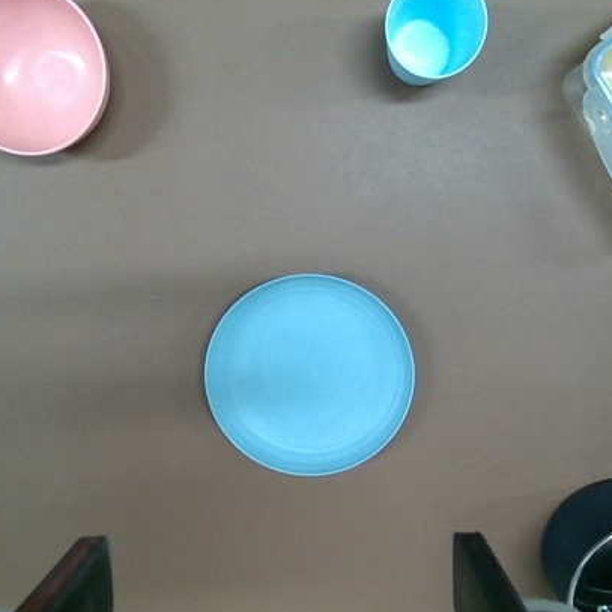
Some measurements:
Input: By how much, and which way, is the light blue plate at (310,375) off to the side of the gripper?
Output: Right 0.3 cm.
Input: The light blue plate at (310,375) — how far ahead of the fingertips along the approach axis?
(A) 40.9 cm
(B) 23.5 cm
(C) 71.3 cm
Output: A
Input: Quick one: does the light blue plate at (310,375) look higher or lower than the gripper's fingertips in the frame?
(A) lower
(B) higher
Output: B
